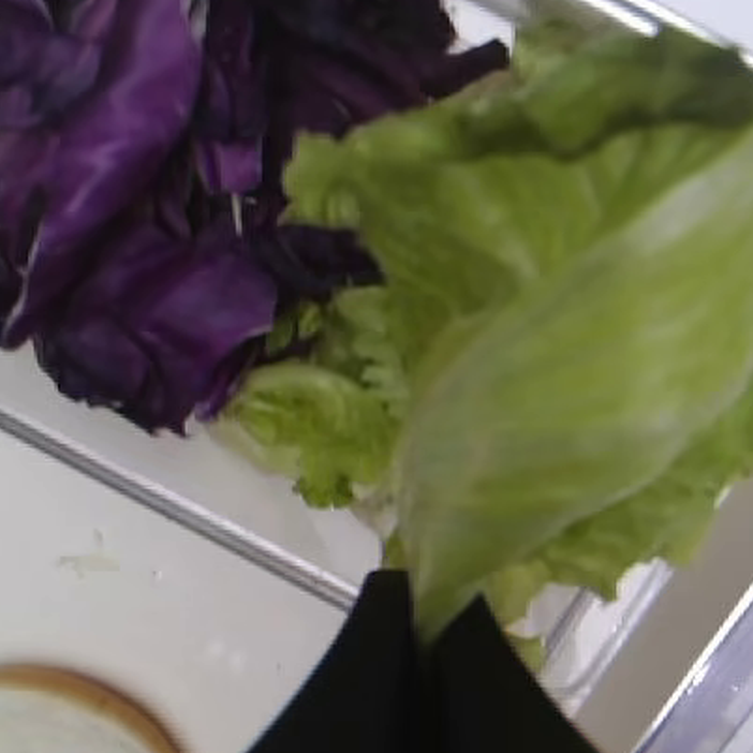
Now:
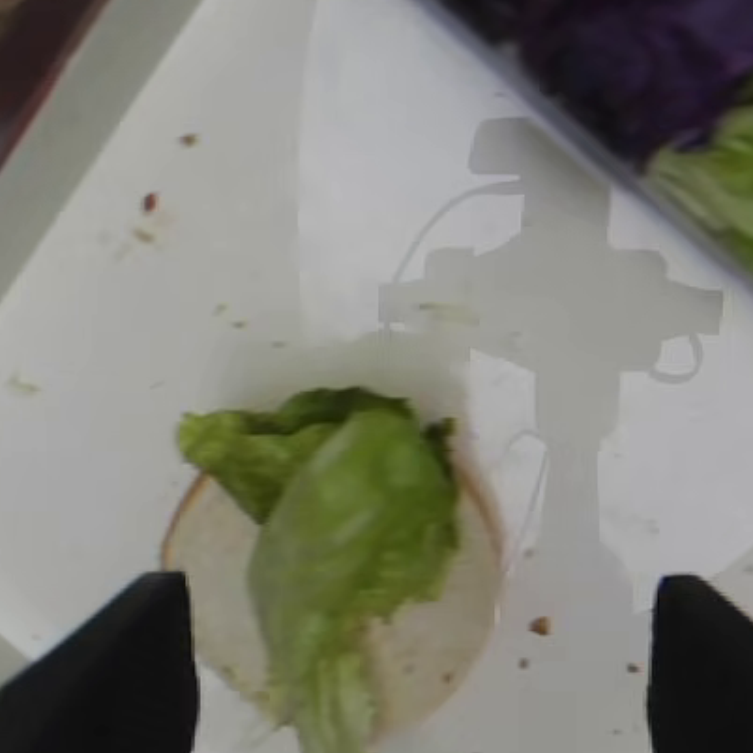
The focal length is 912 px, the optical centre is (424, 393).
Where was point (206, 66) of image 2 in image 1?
out of view
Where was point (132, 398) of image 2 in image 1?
out of view
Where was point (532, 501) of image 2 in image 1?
[211, 721]
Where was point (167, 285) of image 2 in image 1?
out of view
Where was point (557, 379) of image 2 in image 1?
[201, 607]
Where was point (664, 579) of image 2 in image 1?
on the gripper
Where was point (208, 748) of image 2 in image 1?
out of view
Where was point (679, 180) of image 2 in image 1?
[220, 438]
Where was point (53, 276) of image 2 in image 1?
out of view
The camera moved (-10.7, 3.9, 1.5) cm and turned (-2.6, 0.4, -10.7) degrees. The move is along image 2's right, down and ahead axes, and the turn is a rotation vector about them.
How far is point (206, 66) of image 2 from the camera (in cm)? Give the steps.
In image 1: out of view, so can't triangulate
Estimated depth ≈ 23.5 cm
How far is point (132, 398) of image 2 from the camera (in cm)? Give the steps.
In image 1: out of view, so can't triangulate
Estimated depth ≈ 25.9 cm
